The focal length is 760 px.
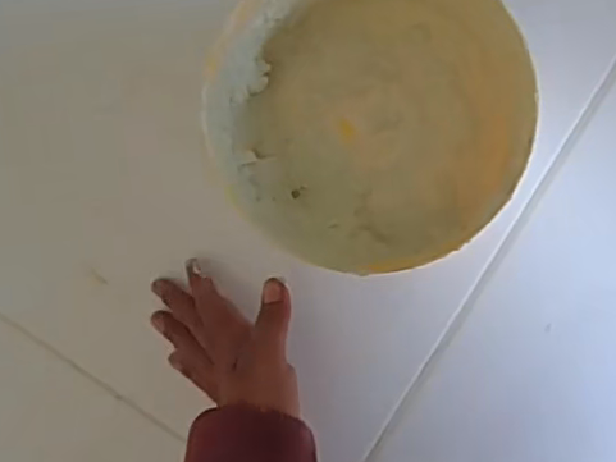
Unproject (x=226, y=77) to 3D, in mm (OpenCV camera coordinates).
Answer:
(-46, -87, 425)

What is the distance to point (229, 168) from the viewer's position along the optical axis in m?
0.431

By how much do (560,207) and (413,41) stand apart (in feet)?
0.453

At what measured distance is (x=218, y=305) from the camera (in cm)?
47.3

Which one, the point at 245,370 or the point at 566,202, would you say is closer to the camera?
the point at 245,370

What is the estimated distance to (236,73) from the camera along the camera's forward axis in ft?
1.428

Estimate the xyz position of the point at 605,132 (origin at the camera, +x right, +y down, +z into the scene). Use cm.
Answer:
(18.2, -6.1, 47.0)

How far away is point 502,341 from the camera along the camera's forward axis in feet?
1.603

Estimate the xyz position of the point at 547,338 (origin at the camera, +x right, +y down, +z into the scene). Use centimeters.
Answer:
(14.9, 6.7, 48.3)

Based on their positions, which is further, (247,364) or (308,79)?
(308,79)

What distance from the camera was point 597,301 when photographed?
47.9cm

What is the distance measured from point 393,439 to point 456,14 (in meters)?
0.272

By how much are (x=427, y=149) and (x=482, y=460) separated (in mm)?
203

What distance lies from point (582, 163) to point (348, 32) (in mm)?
166

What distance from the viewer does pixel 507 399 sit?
49.3cm

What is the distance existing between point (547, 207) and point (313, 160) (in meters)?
0.149

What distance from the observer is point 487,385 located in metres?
0.494

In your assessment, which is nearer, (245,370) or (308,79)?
(245,370)

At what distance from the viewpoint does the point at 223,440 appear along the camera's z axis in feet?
1.332

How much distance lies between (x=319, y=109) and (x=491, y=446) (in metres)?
0.242

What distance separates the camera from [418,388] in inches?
19.54
